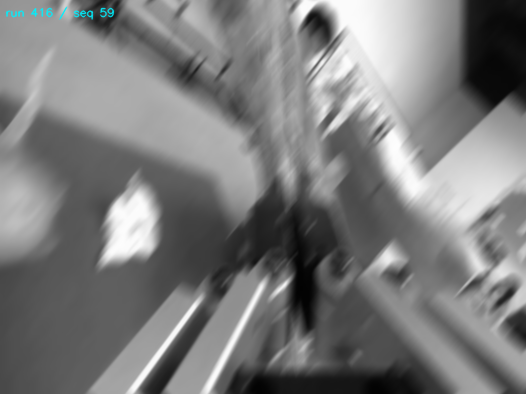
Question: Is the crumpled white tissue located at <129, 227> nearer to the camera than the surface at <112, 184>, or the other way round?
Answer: the crumpled white tissue located at <129, 227>

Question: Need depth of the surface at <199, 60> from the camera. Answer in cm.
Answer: 318.6 cm

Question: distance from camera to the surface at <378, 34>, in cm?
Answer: 400.0 cm

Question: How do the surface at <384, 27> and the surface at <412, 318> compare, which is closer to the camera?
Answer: the surface at <412, 318>

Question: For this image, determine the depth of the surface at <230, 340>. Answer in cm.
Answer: 6.8 cm

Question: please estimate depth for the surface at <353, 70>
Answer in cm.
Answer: 154.0 cm

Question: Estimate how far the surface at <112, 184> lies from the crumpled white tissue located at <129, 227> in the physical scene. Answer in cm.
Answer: 8.5 cm

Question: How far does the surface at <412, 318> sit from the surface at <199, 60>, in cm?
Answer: 345.5 cm

